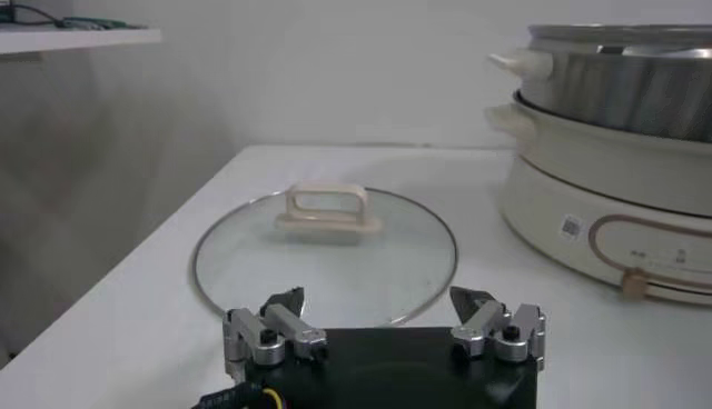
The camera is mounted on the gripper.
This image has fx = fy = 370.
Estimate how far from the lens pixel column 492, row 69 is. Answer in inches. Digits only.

25.3

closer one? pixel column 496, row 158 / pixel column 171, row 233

pixel column 171, row 233

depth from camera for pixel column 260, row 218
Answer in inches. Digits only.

18.0

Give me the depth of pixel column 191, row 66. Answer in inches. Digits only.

26.7

